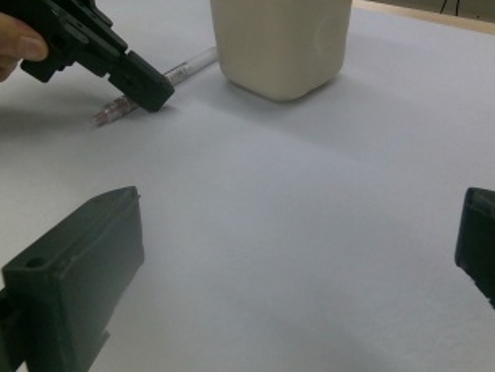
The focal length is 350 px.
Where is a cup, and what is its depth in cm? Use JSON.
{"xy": [285, 33], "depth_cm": 21.8}
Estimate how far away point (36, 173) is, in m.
0.21
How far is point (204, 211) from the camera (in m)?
0.18
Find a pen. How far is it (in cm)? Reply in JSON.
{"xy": [188, 63], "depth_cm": 30.0}
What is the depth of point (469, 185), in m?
0.19
